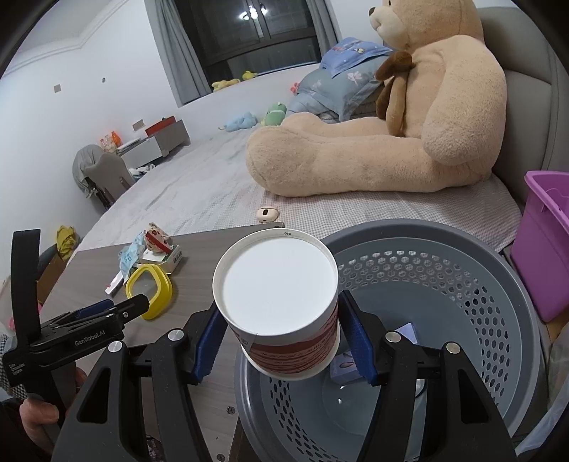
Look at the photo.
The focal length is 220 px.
- What's the straight distance from the point at 420,337 over to the point at 372,170? Give it in mm.
- 340 mm
- How far into the scene is the point at 215,386, counting from the camera? Give it in mm.
- 157 mm
- Is the separation between the point at 314,105 and the camera under 650 mm? Write 1 for yes and 0 for no.
- 0
- The point at 420,337 — depth? Give it in mm.
- 268 mm
- What's the range from the camera to the point at 372,170? Give it in mm.
- 426 mm
- What depth would a depth sensor at the camera report for the point at 230,275? Give it in mm.
- 92 mm
